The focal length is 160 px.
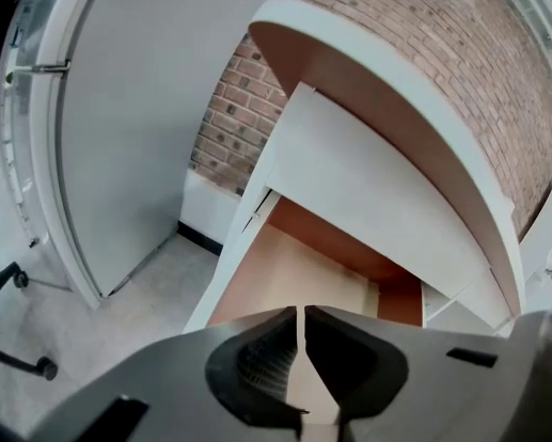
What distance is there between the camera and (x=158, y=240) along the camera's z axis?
0.70 meters

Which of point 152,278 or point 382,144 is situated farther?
point 152,278

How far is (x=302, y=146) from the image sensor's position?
11.2 cm

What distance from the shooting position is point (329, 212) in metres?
0.13

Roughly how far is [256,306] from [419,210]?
22.6 cm

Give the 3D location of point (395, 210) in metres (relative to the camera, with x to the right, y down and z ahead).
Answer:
(0.101, -0.010, 0.115)

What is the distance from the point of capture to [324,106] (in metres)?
0.10

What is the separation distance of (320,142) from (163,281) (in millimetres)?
828

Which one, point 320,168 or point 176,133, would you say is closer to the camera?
point 320,168

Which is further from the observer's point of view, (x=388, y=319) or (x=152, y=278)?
(x=152, y=278)

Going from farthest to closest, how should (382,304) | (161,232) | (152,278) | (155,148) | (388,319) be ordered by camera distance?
(161,232) > (152,278) > (155,148) > (382,304) > (388,319)

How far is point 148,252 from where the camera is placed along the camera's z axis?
2.129ft

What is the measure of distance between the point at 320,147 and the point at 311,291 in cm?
21.9

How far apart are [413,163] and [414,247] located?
0.08 metres

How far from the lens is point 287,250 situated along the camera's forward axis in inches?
10.80

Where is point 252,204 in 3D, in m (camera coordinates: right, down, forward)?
(-0.021, -0.015, 0.141)

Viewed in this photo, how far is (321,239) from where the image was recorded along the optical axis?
0.874ft

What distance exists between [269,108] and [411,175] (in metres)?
0.63

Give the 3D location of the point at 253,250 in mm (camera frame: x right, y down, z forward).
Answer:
(-36, 47, 256)

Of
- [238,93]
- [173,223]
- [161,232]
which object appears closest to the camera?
[238,93]

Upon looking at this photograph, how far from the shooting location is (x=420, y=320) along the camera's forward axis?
164mm

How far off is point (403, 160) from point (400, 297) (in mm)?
261

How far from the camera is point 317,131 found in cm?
10.6
